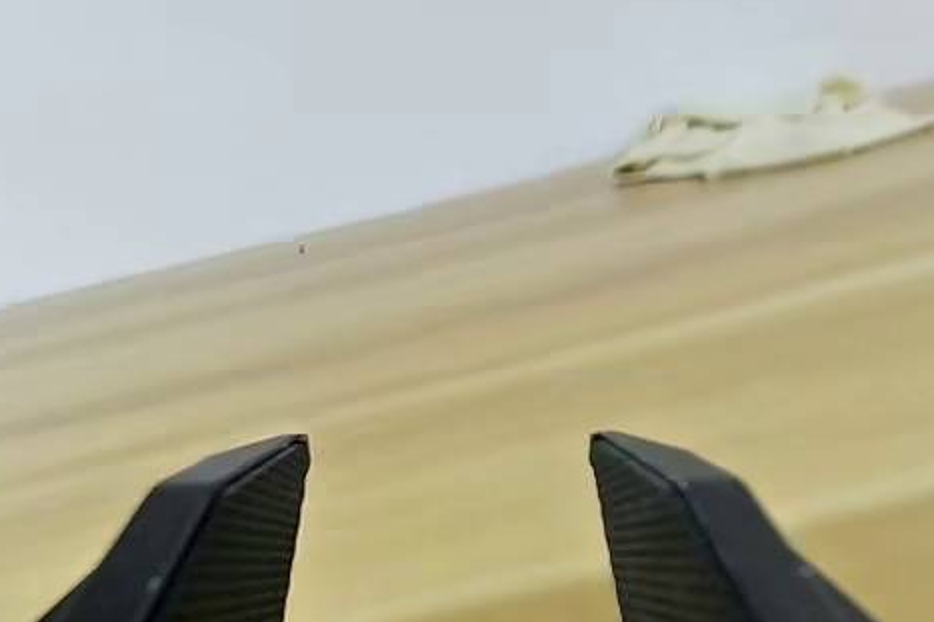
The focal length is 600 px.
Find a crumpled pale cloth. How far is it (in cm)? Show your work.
Position in the image: (765, 133)
Endpoints: (617, 163), (891, 106)
Apparent span = √((891 − 617)² + (163 − 106)²) = 280 px
Actual span ≈ 23.2 cm
Depth = focal length × actual span ÷ apparent span = 600 × 23.2 ÷ 280 = 49.7 cm
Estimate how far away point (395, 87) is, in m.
0.57
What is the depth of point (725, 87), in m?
0.56
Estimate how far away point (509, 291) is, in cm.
35.5
